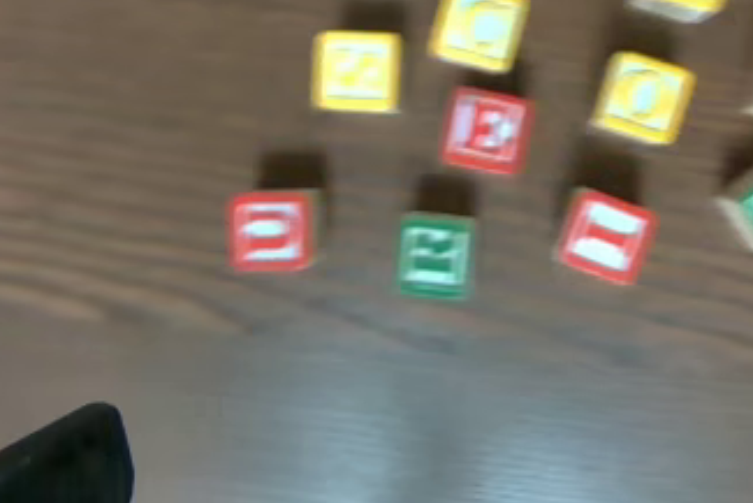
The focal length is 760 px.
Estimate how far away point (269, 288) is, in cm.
32.9
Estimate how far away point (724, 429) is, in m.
0.328
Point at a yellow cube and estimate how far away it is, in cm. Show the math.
Position in the image: (483, 10)
Edges: (439, 16), (520, 36)
Size in pixels = √((520 − 439)² + (36 − 16)²) = 83 px
Actual size ≈ 3.2 cm
Depth = focal length × actual size ÷ size in pixels = 760 × 3.2 ÷ 83 = 29.3 cm
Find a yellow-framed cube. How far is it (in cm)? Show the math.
Position in the image: (353, 86)
Edges: (313, 71), (399, 71)
Size in pixels = 399 − 313 = 86 px
Actual size ≈ 3.4 cm
Depth = focal length × actual size ÷ size in pixels = 760 × 3.4 ÷ 86 = 30.0 cm
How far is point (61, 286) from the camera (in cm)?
33.1
